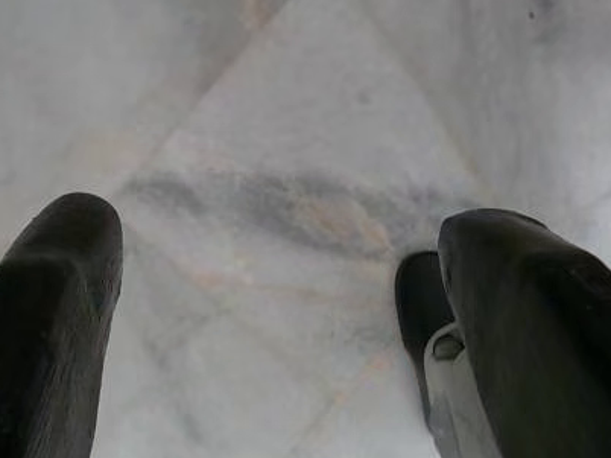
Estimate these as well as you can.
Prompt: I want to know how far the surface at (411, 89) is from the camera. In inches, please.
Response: ~25.3 inches

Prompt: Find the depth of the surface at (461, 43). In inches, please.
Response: ~25.3 inches

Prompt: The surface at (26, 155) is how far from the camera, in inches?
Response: ~25.1 inches

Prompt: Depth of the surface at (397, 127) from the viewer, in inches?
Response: ~25.3 inches

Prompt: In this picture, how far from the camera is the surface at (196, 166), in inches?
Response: ~25.1 inches

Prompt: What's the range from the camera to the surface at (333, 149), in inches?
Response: ~25.2 inches

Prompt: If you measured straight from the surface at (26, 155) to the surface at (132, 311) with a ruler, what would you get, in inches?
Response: ~8.1 inches

